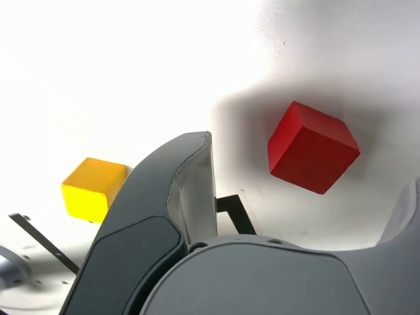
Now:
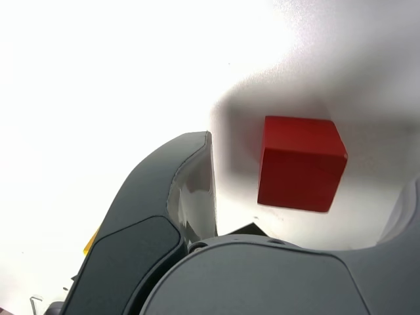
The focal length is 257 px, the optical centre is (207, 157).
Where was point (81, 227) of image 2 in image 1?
[49, 161]
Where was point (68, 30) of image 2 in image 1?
out of view
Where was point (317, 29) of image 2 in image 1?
[368, 42]
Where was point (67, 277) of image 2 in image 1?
[5, 214]
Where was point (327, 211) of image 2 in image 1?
[323, 193]
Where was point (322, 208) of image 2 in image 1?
[321, 190]
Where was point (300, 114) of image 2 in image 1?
[321, 109]
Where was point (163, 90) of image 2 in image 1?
[212, 46]
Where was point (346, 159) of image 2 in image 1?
[359, 152]
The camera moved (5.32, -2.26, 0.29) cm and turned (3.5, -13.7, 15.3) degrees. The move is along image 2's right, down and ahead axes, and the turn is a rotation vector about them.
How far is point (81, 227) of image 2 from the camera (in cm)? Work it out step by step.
In image 1: (49, 161)
Lens distortion: small
Without the rotation = (49, 161) rotated by (-3.5, 13.7, -15.3) degrees = (130, 205)
Parallax in x = 130 − 81 = 49 px
Pixels from centre = 130 − 207 = -77 px
Depth = (focal length × move right − pixels from centre × move ahead) ÷ parallax = (257 × 5.32 − (-77) × 0.29) ÷ 49 = (1367.24 − (-22.33)) ÷ 49 = 1389.57 ÷ 49 = 28.4 cm
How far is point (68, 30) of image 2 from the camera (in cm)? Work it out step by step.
In image 1: out of view, so can't triangulate
Depth by eye ≈ 15.6 cm
